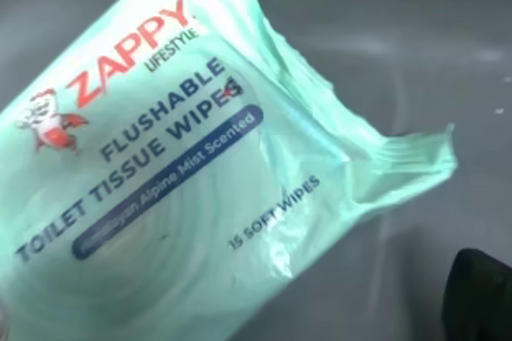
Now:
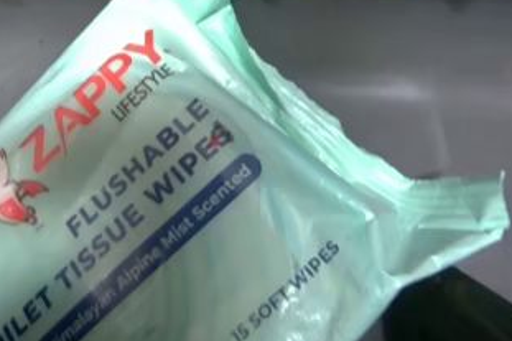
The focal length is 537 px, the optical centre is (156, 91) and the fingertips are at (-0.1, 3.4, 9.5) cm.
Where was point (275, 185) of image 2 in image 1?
[273, 130]
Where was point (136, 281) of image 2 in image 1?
[156, 198]
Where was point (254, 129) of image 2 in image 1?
[260, 85]
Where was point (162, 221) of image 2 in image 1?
[179, 153]
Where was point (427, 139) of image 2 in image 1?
[389, 87]
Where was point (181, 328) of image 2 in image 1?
[189, 236]
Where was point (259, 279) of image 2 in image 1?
[254, 202]
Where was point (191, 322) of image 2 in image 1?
[198, 231]
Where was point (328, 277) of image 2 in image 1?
[308, 203]
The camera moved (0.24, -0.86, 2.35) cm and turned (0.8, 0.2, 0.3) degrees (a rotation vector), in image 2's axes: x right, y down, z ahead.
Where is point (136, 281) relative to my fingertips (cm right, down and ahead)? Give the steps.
Match in image 1: (156, 198)
Lens distortion: small
Without the rotation = (156, 198) rotated by (-0.8, -0.2, -0.3) degrees = (155, 206)
Disparity in y = 206 - 281 = -75 px
Pixels from centre = 206 - 91 = 115 px
Depth = (focal length × move down - pixels from centre × move ahead) / disparity = (537 × (-0.86) - 115 × 2.35) / (-75) = (-461.82 - 270.25) / (-75) = -732.07 / (-75) = 9.8 cm
Right of the camera = (x - centre x) × depth / focal length = (136 - 156) × 9.8 / 537 = -0.4 cm
Down from the camera = (y - centre y) × depth / focal length = (281 - 91) × 9.8 / 537 = 3.5 cm
Offset = (right, down, depth) - fingertips = (-0.4, 3.5, 9.8) - (-0.1, 3.4, 9.5) = (-0.3, 0.1, 0.3) cm
Is that point where the fingertips would close? yes
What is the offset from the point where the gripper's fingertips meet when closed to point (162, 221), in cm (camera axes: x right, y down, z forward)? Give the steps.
Match in image 1: (179, 153)
Lens distortion: small
Without the rotation = (179, 153) rotated by (-0.8, -0.2, -0.3) degrees = (178, 160)
Disparity in y = 160 - 221 = -61 px
Pixels from centre = 160 - 91 = 69 px
Depth = (focal length × move down - pixels from centre × move ahead) / disparity = (537 × (-0.86) - 69 × 2.35) / (-61) = (-461.82 - 162.15) / (-61) = -623.97 / (-61) = 10.2 cm
Right of the camera = (x - centre x) × depth / focal length = (162 - 156) × 10.2 / 537 = 0.1 cm
Down from the camera = (y - centre y) × depth / focal length = (221 - 91) × 10.2 / 537 = 2.5 cm
Offset = (right, down, depth) - fingertips = (0.1, 2.5, 10.2) - (-0.1, 3.4, 9.5) = (0.2, -0.9, 0.7) cm
Is that point where the fingertips would close? maybe
